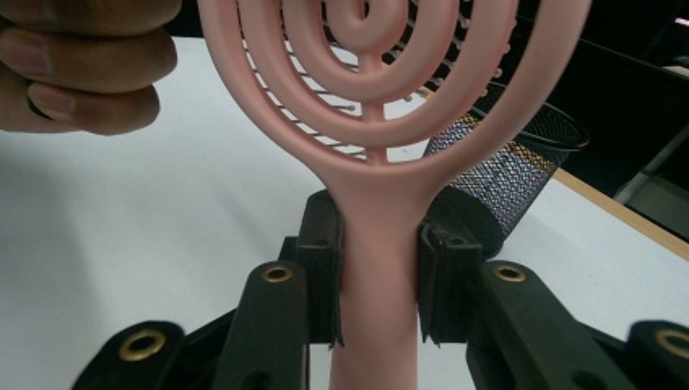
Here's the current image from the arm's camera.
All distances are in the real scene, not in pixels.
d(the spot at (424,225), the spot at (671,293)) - 315 mm
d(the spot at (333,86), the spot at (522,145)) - 158 mm
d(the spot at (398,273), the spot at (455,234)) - 16 mm
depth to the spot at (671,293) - 276 mm
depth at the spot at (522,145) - 193 mm
